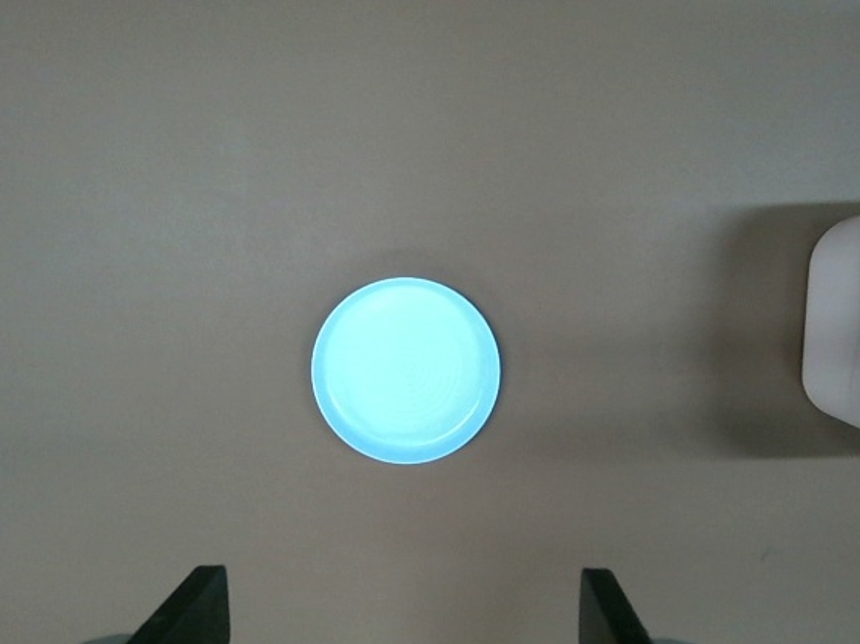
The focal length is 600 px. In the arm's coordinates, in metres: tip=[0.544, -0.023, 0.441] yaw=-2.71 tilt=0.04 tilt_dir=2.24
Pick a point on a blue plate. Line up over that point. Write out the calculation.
Blue plate: pixel (406, 370)
Where the gripper would land: (427, 384)
Offset right in the picture ≈ -0.021 m
Offset up in the picture ≈ 0.014 m
Picture right, in the arm's axes = (cos(yaw), sin(yaw)) = (cos(-2.71), sin(-2.71)) = (-0.908, -0.418)
Picture up, in the arm's axes = (-sin(yaw), cos(yaw)) = (0.418, -0.908)
Move = offset right × picture right + offset up × picture up = -0.021 × (-0.908, -0.418) + 0.014 × (0.418, -0.908) = (0.025, -0.004) m
Target = tip + move = (0.544, -0.023) + (0.025, -0.004) = (0.569, -0.027) m
Distance to move = √(0.025² + (-0.004)²) = 0.025 m
Lined up to begin with (within 0.02 m)? 0.025 ≥ 0.02, so no
